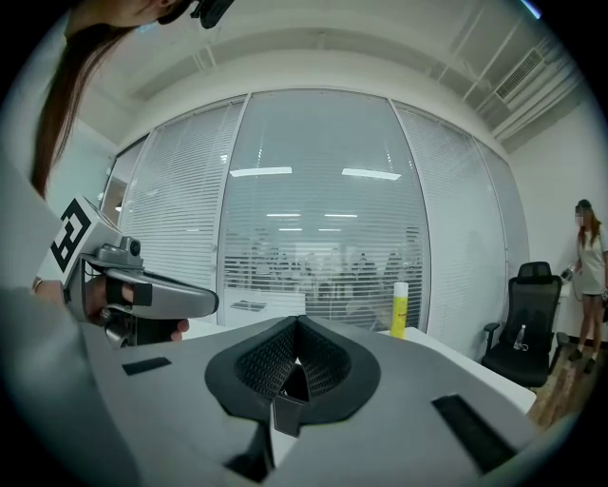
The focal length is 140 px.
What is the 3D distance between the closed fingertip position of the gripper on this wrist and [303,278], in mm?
517

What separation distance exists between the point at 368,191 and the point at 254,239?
0.60 m

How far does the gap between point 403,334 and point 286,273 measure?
1.816 ft

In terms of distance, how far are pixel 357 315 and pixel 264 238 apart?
1.797ft

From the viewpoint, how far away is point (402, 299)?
46.4 centimetres

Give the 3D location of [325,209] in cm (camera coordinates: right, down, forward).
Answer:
(10.0, -15.5, 65.0)

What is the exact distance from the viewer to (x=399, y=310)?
0.46 m

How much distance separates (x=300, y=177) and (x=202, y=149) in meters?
0.72

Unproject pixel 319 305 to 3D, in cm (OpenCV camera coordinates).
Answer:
(6.9, 27.4, 59.4)

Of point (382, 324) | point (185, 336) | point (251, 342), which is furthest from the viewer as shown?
point (382, 324)

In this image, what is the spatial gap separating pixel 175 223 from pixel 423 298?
55.75 inches

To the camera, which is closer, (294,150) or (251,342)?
(251,342)

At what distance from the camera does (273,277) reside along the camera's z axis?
2.032ft

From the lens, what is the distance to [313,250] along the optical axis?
628 millimetres

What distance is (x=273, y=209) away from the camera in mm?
661

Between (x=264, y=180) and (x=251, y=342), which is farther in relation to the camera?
(x=264, y=180)

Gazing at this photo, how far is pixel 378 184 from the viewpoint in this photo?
2.160 ft

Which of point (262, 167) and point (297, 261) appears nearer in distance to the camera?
point (297, 261)

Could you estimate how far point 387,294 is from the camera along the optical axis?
0.59m

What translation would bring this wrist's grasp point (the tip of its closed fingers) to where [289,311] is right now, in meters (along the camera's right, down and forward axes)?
(-0.057, 0.249, 0.489)

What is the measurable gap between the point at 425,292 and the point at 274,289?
29.45 inches

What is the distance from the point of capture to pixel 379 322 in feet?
1.86

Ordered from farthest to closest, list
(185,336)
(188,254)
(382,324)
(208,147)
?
(208,147), (188,254), (382,324), (185,336)

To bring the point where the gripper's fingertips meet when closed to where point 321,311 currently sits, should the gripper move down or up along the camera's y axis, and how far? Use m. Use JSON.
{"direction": "down", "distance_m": 0.247}

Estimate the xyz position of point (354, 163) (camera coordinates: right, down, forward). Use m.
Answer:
(0.270, -0.423, 0.679)

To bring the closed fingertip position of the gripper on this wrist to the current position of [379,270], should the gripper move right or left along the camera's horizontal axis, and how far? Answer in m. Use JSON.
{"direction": "right", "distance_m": 0.352}

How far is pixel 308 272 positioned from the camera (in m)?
0.62
